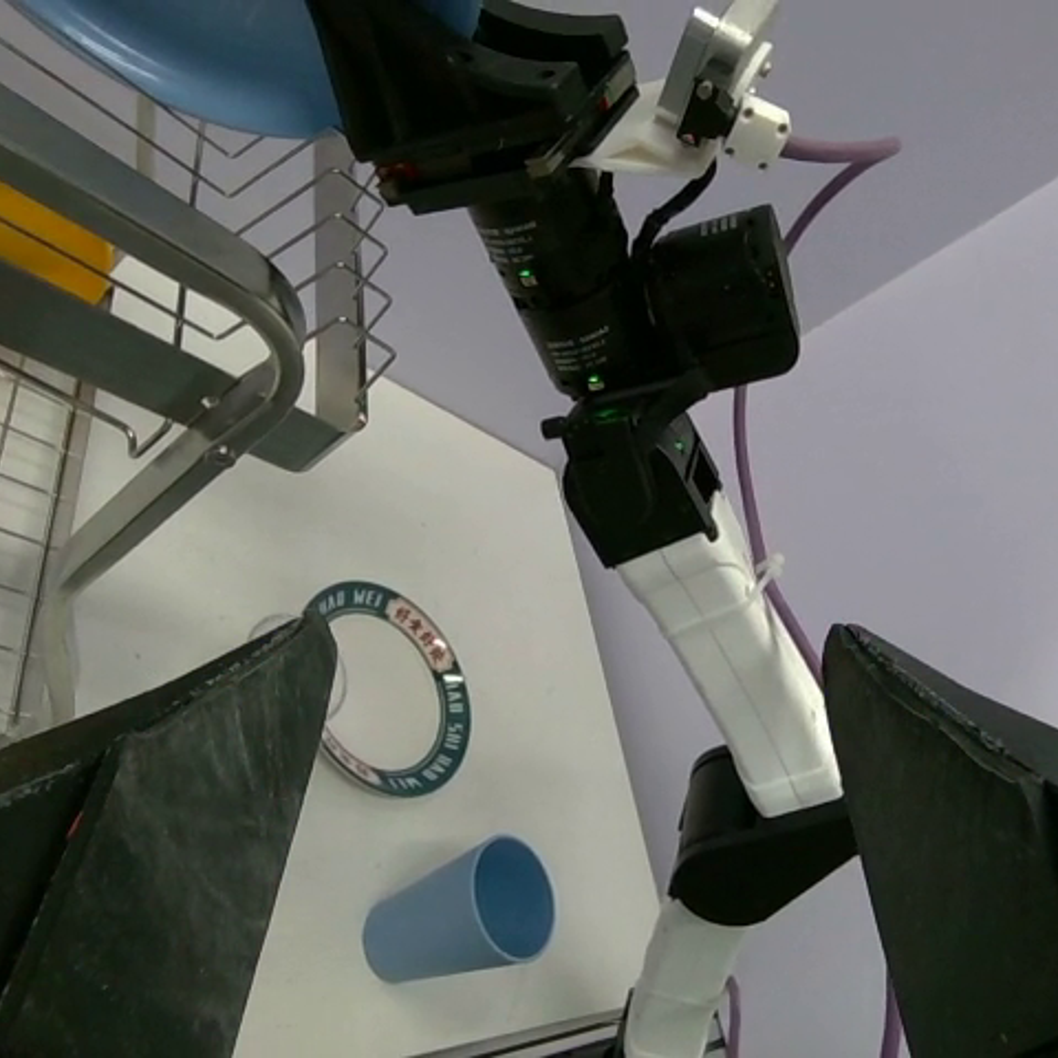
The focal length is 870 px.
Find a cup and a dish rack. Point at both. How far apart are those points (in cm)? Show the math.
Cup: pixel (452, 904), depth ≈ 58.7 cm
Dish rack: pixel (184, 373), depth ≈ 26.6 cm
Offset in the image plane ≈ 30.4 cm
Depth offset = 58.7 - 26.6 = 32.1 cm
Total distance = √(offset in the image plane² + depth offset²) = √(30.4² + 32.1²) = 44.2 cm
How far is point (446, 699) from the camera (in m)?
0.825
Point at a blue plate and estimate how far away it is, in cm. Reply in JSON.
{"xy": [239, 65], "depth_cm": 33.2}
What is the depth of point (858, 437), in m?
1.056
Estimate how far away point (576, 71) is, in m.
0.297
